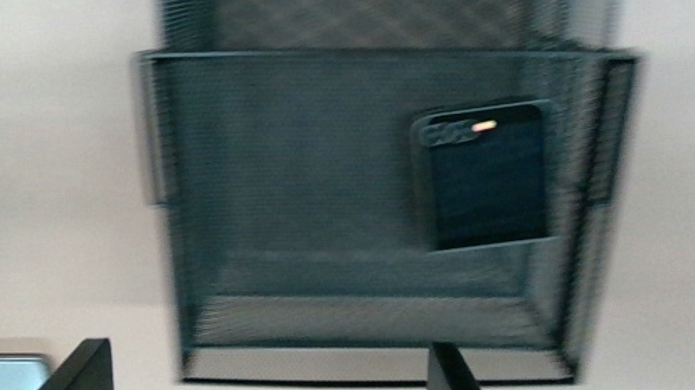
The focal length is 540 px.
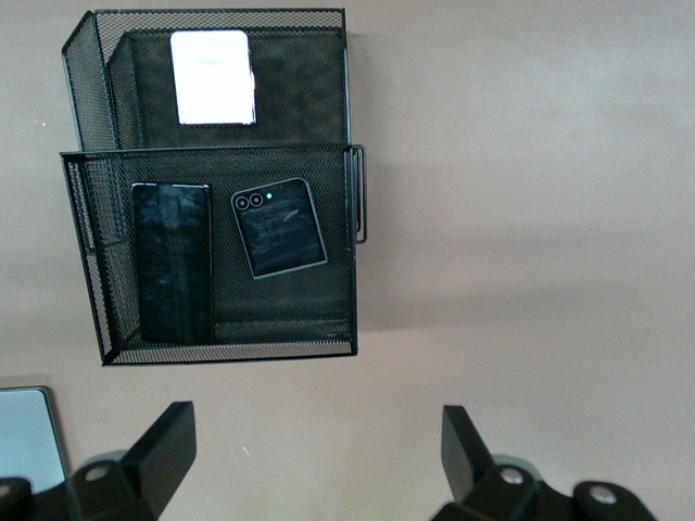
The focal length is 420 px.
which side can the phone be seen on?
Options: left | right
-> left
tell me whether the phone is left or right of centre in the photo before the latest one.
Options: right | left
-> right
